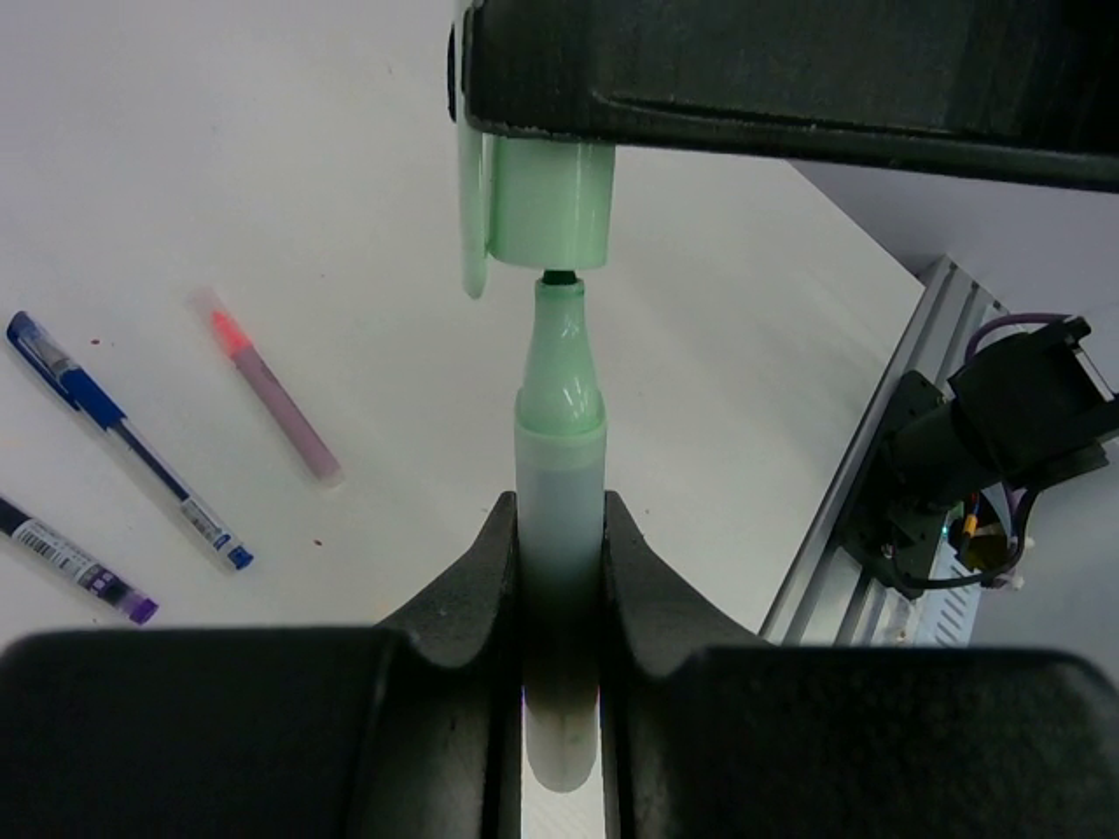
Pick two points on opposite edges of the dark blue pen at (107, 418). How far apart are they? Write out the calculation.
Real span ~ 14.8 cm
Opposite edges: (10, 321), (249, 562)
Span in pixels = sqrt((249 - 10)**2 + (562 - 321)**2) = 339 px
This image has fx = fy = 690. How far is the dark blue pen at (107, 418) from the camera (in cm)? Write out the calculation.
Distance from the camera = focal length * real span / span in pixels = 690 * 14.8 / 339 = 30.1 cm
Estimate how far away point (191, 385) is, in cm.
31.8
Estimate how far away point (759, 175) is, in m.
0.62
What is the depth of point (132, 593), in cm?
26.5
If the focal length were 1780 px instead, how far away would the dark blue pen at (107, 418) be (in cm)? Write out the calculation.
Distance from the camera = focal length * real span / span in pixels = 1780 * 14.8 / 339 = 77.7 cm
